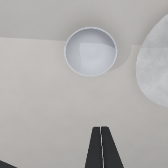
d(the point at column 5, row 77, the bowl at column 90, row 51) - 19.9 centimetres
distance camera to the bowl at column 90, row 51 - 35.7 centimetres
camera distance the point at column 28, row 154 minus the point at column 103, row 55 - 19.1 centimetres
